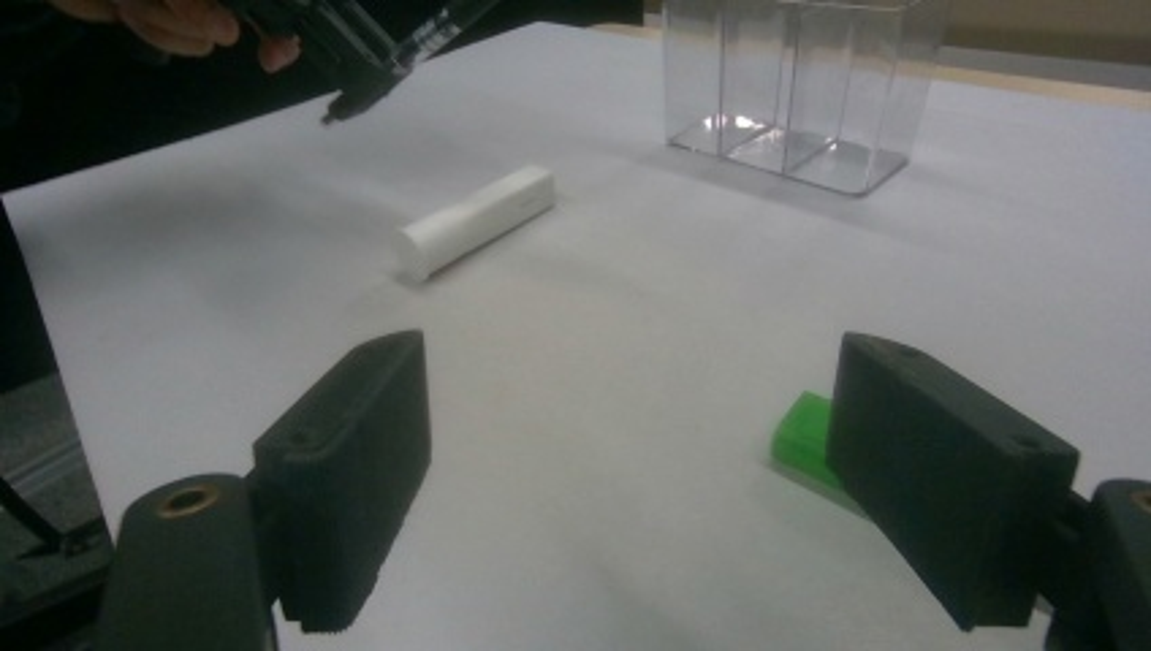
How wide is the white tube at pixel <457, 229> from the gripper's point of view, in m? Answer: 0.022 metres
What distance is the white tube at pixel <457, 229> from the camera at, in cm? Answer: 27.6 centimetres
